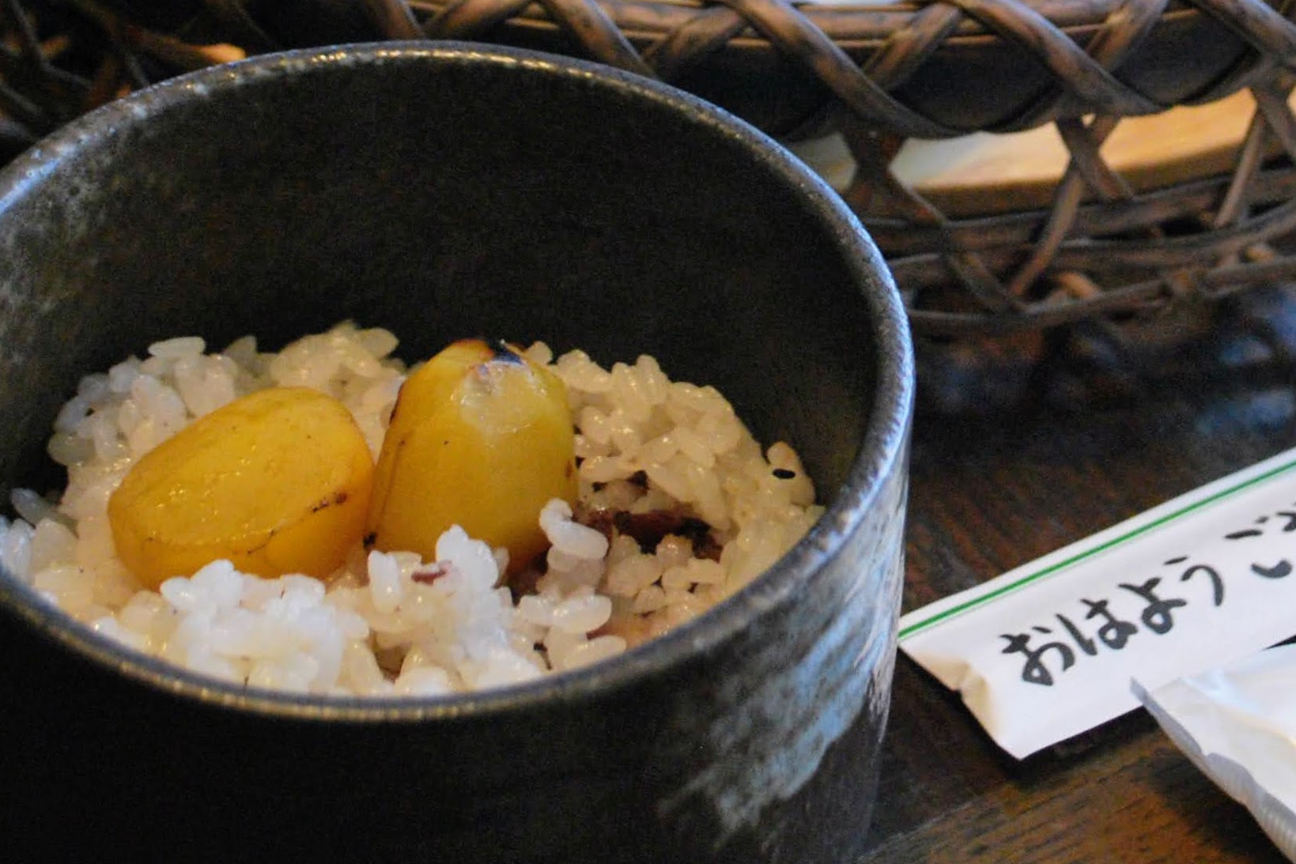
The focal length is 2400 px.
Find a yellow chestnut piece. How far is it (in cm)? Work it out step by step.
Pixel: (248, 492)
Endpoints: (114, 532), (372, 454)
Size in pixels = √((372 - 114)² + (532 - 454)²) = 270 px
True size ≈ 2.9 cm
Depth = focal length × true size / size in pixels = 2400 × 2.9 / 270 = 25.8 cm
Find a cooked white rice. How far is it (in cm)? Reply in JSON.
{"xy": [398, 586], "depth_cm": 24.6}
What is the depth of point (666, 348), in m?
0.293
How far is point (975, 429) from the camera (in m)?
0.338
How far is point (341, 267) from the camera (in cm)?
29.0
